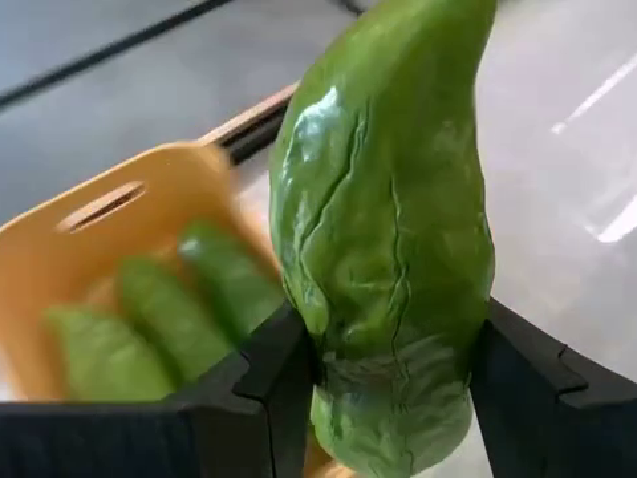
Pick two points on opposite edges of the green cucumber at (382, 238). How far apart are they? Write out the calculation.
Actual span ≈ 4.2 cm
Edge pixels: (272, 237), (491, 239)
Span in the image = √((491 − 272)² + (239 − 237)²) = 219 px
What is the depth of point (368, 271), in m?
0.08
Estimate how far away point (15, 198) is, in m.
1.29
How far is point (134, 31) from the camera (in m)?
1.65
